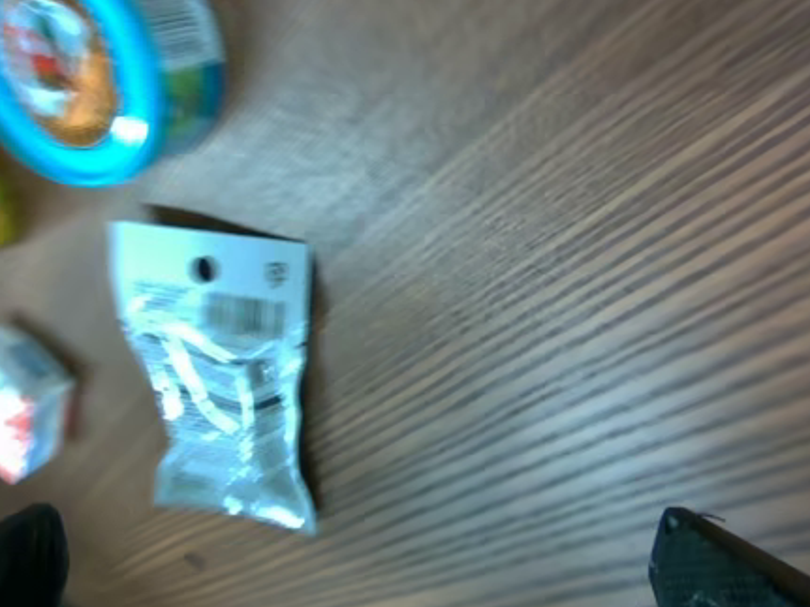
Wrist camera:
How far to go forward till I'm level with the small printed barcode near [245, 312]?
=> Measured along the approach axis, the fingertips are short of the small printed barcode near [245, 312] by 4.9 in.
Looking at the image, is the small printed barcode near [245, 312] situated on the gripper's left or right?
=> With respect to the fingers, the small printed barcode near [245, 312] is located on the left.
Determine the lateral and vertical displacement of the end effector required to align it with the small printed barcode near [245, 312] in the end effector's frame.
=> To center the small printed barcode near [245, 312] on the tool axis, the gripper moves 1.6 in left and 0.8 in down.
